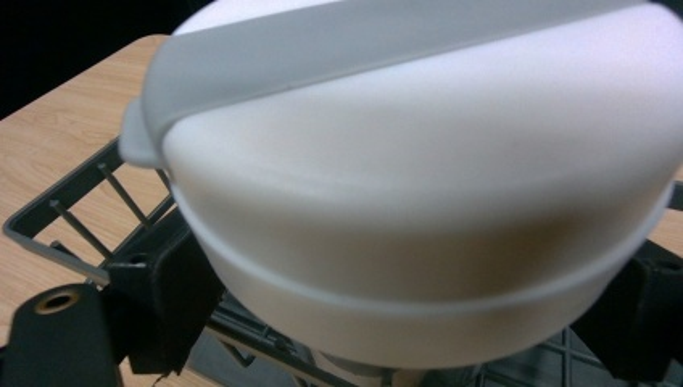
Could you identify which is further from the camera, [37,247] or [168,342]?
[37,247]

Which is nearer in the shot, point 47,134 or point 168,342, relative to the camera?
point 168,342

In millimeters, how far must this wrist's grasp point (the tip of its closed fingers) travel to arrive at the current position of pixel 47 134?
364

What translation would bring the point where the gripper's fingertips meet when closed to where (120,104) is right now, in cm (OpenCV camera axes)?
(-23.6, -9.8, 24.5)

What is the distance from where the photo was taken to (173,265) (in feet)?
0.213

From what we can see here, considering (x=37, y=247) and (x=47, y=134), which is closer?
(x=37, y=247)

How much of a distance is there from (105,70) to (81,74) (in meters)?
0.027

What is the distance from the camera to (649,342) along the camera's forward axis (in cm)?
6.3

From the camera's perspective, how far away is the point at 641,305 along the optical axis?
6.1 cm

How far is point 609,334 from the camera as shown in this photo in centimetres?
6.7

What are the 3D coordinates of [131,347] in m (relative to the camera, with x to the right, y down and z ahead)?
(-0.039, 0.028, 0.064)

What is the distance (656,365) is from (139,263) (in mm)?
96

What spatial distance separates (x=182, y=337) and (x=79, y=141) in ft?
1.088

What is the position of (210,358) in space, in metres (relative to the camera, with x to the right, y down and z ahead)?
(-0.066, 0.083, 0.175)

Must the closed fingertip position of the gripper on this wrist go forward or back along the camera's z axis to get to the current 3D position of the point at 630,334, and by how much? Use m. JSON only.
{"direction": "back", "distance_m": 0.050}

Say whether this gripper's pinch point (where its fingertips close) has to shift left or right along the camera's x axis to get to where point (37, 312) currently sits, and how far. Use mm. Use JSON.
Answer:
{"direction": "left", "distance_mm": 57}

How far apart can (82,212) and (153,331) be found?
0.245 metres

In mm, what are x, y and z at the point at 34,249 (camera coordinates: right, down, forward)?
(-95, 17, 108)

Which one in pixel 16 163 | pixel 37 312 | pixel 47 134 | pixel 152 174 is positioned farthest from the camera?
pixel 47 134

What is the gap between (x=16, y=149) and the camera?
12.45 inches

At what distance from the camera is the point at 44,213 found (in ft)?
0.393

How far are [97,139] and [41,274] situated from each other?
0.470 feet

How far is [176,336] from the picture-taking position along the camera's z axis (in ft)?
0.219

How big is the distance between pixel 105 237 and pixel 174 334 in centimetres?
21.3

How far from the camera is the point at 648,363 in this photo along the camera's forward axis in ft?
0.212

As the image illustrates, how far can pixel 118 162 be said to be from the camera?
14.1 centimetres

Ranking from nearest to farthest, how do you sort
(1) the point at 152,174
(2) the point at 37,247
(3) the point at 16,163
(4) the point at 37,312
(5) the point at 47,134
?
1. (4) the point at 37,312
2. (2) the point at 37,247
3. (1) the point at 152,174
4. (3) the point at 16,163
5. (5) the point at 47,134
